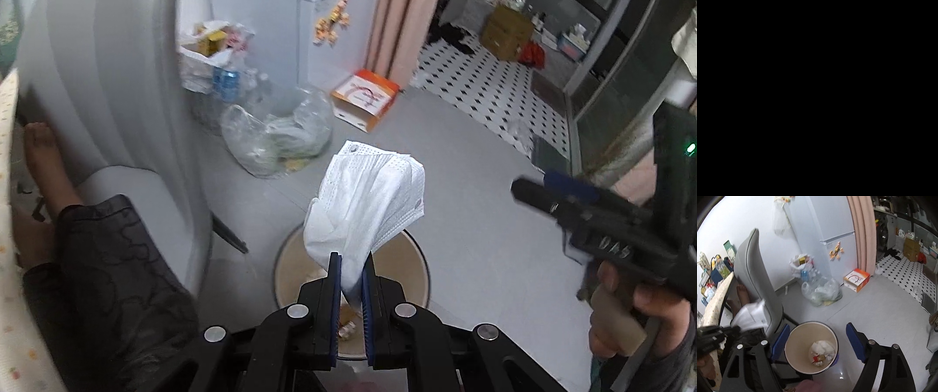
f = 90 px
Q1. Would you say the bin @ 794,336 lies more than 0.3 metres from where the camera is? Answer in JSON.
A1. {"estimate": true}

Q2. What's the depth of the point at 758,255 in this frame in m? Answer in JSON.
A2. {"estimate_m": 0.326}

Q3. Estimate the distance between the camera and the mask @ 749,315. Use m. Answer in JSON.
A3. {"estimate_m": 0.136}

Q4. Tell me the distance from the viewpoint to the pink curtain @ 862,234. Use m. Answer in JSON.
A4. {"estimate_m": 0.668}

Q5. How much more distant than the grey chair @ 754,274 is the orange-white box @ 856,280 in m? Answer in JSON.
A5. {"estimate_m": 0.617}

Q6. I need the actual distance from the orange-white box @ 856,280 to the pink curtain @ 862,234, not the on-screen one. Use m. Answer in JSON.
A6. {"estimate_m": 0.516}

